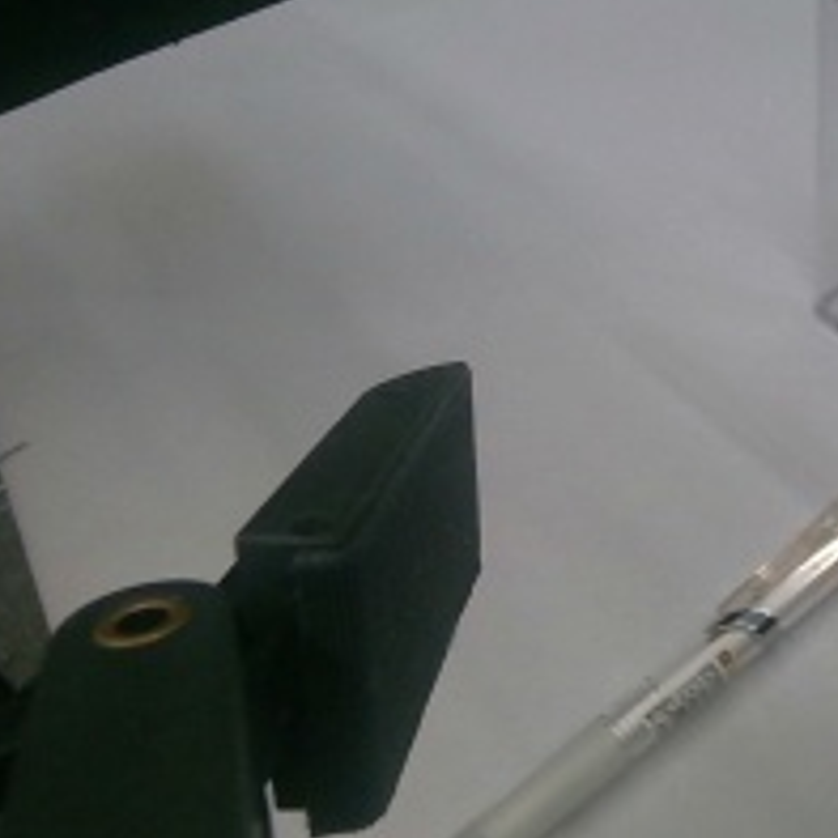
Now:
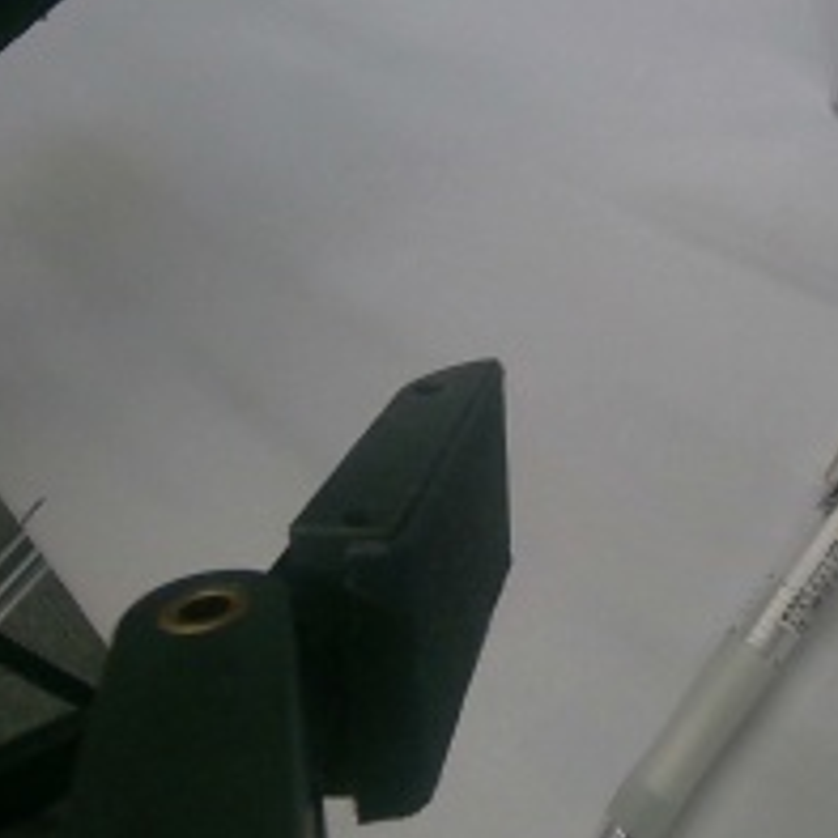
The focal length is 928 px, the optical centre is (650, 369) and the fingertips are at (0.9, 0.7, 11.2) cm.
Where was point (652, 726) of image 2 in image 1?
[506, 786]
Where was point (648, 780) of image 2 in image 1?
[487, 831]
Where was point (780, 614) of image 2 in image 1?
[646, 713]
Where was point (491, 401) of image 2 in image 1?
[456, 406]
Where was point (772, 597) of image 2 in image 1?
[643, 697]
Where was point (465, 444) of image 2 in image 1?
[425, 451]
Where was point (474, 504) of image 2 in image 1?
[435, 511]
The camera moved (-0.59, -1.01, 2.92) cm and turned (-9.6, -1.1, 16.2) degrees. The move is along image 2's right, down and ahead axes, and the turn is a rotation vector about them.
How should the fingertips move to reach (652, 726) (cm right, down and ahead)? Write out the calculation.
In image 1: (506, 786)
Lens distortion: small
Corrected for the turn = (506, 786) rotated by (9.6, 1.1, -16.2) degrees = (625, 631)
Disparity in y = 631 - 726 = -95 px
Pixels from centre = 631 - 369 = 262 px
Depth = (focal length · move down - pixels from centre · move ahead) / disparity = (928 · (-1.01) - 262 · 2.92) / (-95) = (-937.28 - 765.04) / (-95) = -1702.32 / (-95) = 17.9 cm
Right of the camera = (x - centre x) · depth / focal length = (652 - 650) · 17.9 / 928 = 0.0 cm
Down from the camera = (y - centre y) · depth / focal length = (726 - 369) · 17.9 / 928 = 6.9 cm
From the fingertips = (right, down, depth) - fingertips = (0.0, 6.9, 17.9) - (0.9, 0.7, 11.2) = (-0.9, 6.2, 6.7) cm
Is that point where the fingertips would close? no
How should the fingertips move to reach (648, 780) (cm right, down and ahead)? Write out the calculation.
In image 1: (487, 831)
Lens distortion: small
Corrected for the turn = (487, 831) rotated by (9.6, 1.1, -16.2) degrees = (620, 674)
Disparity in y = 674 - 780 = -106 px
Pixels from centre = 674 - 369 = 305 px
Depth = (focal length · move down - pixels from centre · move ahead) / disparity = (928 · (-1.01) - 305 · 2.92) / (-106) = (-937.28 - 890.6) / (-106) = -1827.88 / (-106) = 17.2 cm
Right of the camera = (x - centre x) · depth / focal length = (648 - 650) · 17.2 / 928 = 0.0 cm
Down from the camera = (y - centre y) · depth / focal length = (780 - 369) · 17.2 / 928 = 7.6 cm
From the fingertips = (right, down, depth) - fingertips = (0.0, 7.6, 17.2) - (0.9, 0.7, 11.2) = (-0.9, 6.9, 6.0) cm
Is that point where the fingertips would close? no
